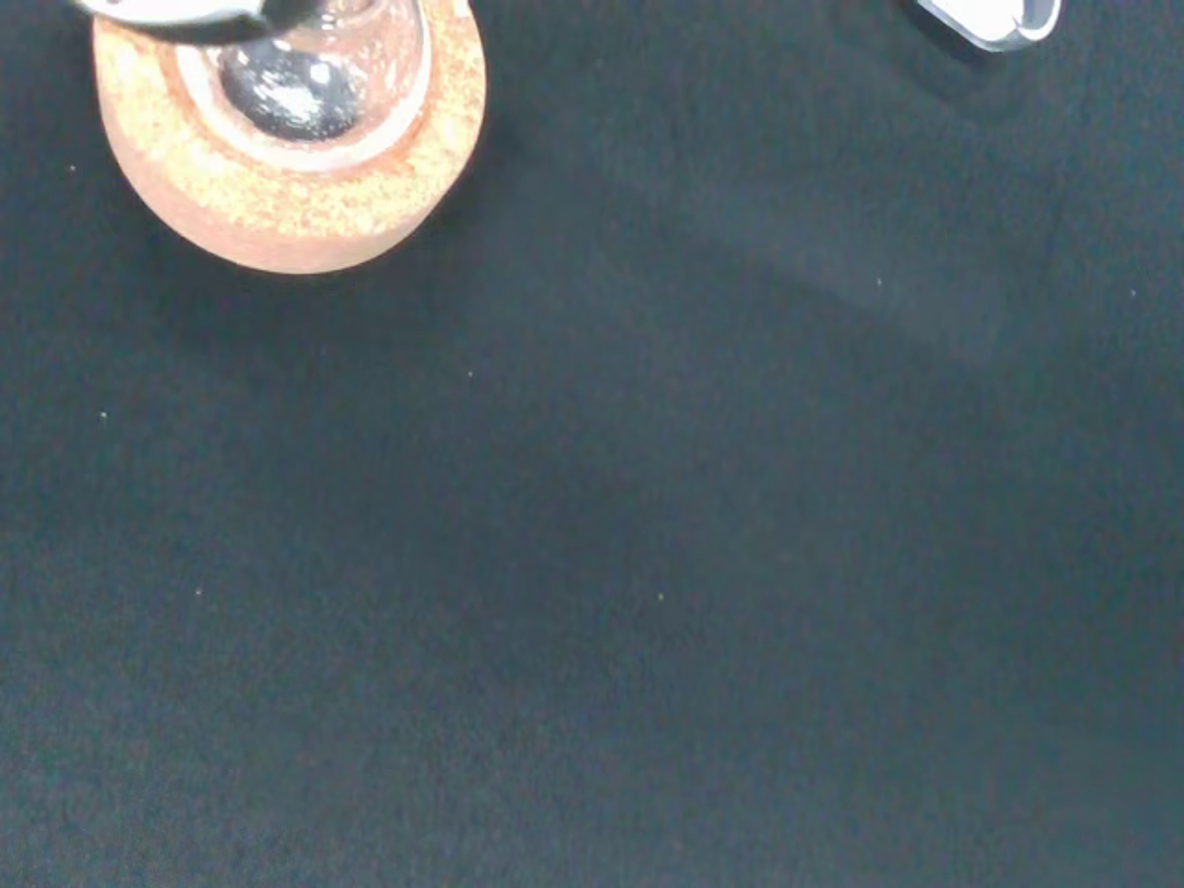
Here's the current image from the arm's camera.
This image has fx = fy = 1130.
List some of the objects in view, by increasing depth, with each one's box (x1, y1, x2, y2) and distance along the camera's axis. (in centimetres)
1. clear glass bowl: [176, 0, 431, 172], 22.8 cm
2. round cork holder: [92, 0, 487, 274], 23.3 cm

